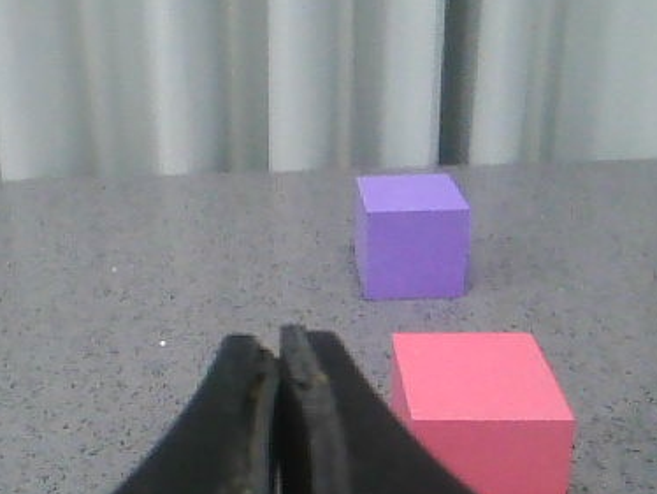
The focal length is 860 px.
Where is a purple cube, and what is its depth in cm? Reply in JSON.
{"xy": [411, 217], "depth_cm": 50.6}
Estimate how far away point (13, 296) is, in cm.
54.9
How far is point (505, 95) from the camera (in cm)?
73.7
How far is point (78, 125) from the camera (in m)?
0.762
